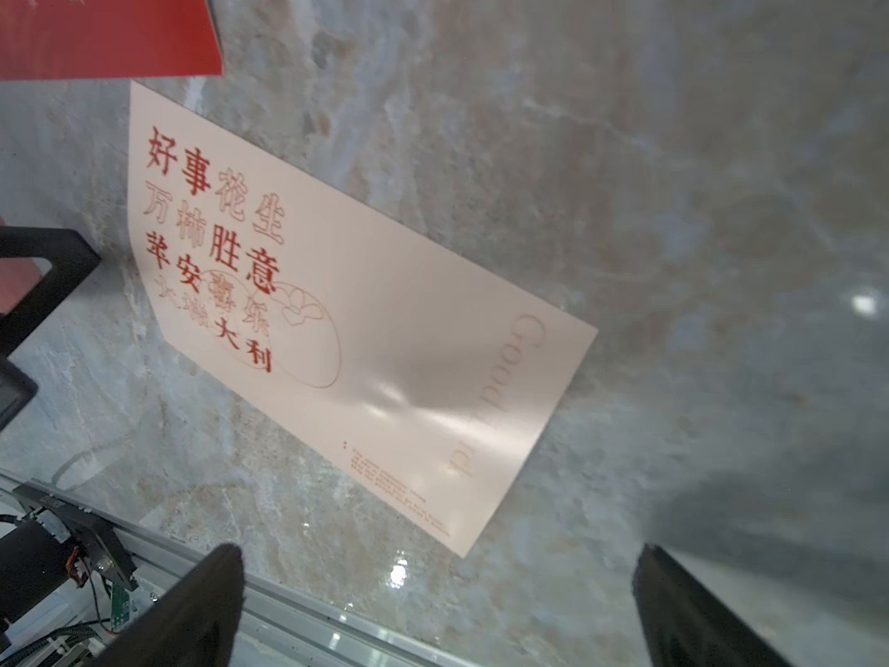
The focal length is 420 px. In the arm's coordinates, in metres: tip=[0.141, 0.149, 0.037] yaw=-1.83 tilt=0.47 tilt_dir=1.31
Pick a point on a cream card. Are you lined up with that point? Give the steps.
Cream card: pixel (391, 351)
Going straight down, the gripper lands at: (497, 473)
Error right in the picture ≈ -0.034 m
Error up in the picture ≈ 0.029 m
Picture right, in the arm's axes = (cos(yaw), sin(yaw)) = (cos(-1.83), sin(-1.83)) = (-0.256, -0.967)
Picture up, in the arm's axes = (-sin(yaw), cos(yaw)) = (0.967, -0.256)
Move = error right · picture right + error up · picture up = -0.034 · (-0.256, -0.967) + 0.029 · (0.967, -0.256) = (0.037, 0.025) m
Goal = tip + move = (0.141, 0.149) + (0.037, 0.025) = (0.178, 0.174) m
Length of the move = √(0.037² + 0.025²) = 0.045 m
Lined up (within 0.02 m)? 0.045 ≥ 0.02, so no
